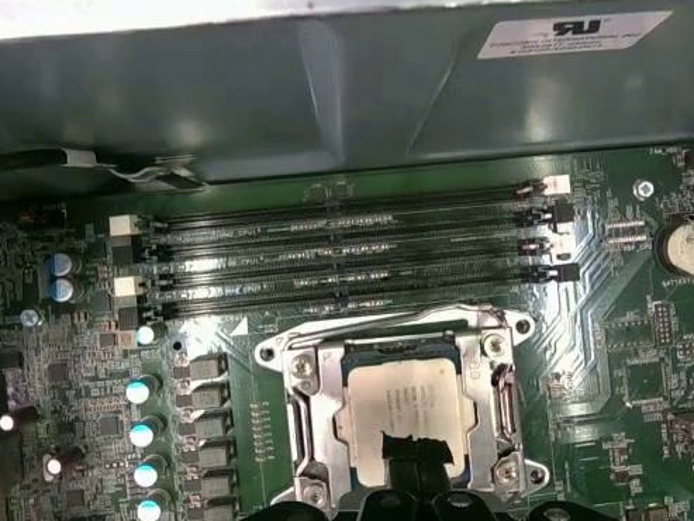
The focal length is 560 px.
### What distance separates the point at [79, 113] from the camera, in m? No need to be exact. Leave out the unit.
0.13

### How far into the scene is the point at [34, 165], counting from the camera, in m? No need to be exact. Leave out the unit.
0.15

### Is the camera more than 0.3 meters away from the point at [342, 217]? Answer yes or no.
No.

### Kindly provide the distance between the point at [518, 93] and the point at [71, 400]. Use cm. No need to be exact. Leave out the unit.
18

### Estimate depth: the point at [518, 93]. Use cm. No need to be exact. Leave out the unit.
13

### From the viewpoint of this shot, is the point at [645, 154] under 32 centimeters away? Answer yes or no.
Yes.

